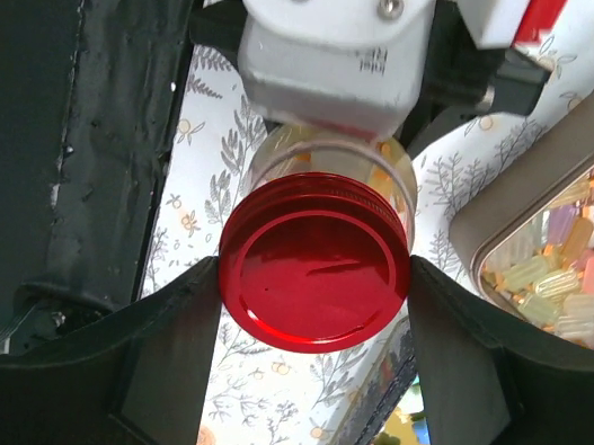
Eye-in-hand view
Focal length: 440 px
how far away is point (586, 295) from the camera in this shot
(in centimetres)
The depth is 28.0cm.
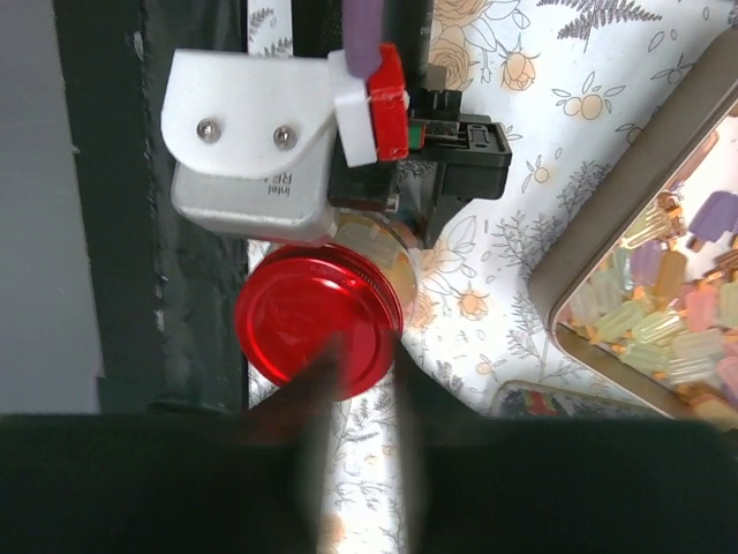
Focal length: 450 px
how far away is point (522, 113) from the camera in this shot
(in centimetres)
The depth is 25.1cm.
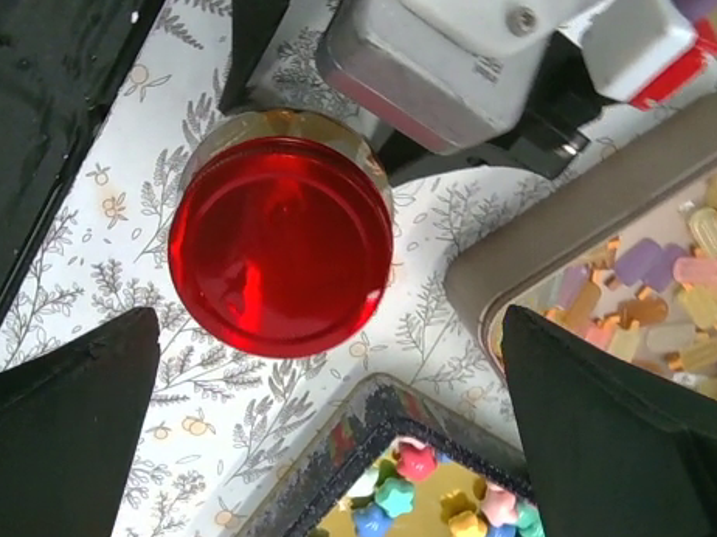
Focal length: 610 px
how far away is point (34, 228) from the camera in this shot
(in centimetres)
The depth is 28.6cm.
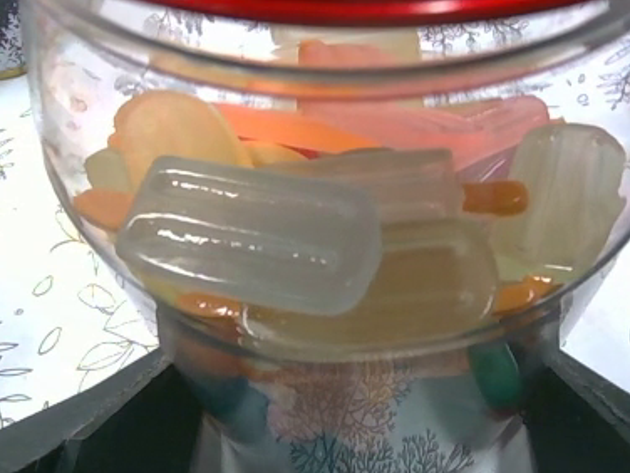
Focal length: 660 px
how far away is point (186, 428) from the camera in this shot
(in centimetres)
The depth is 13.6cm.
